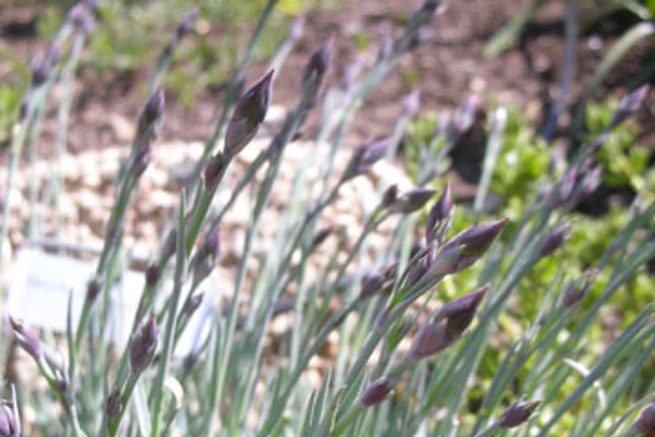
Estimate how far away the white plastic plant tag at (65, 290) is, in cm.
36.8
